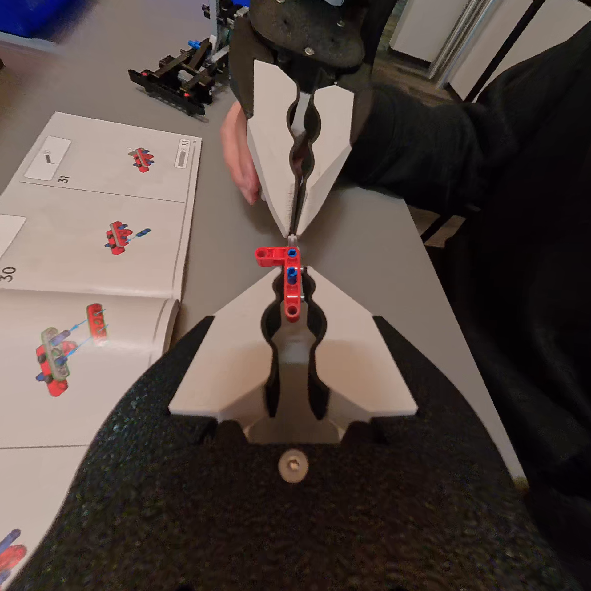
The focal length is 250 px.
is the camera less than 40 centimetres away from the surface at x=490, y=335 yes
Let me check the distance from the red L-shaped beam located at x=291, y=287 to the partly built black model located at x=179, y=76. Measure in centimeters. around 32.9 centimetres
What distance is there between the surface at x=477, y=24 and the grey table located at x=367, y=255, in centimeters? around 394.8 centimetres
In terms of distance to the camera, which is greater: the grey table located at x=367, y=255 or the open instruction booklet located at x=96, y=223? the grey table
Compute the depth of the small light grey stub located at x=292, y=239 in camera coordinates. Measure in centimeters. around 13.2 centimetres
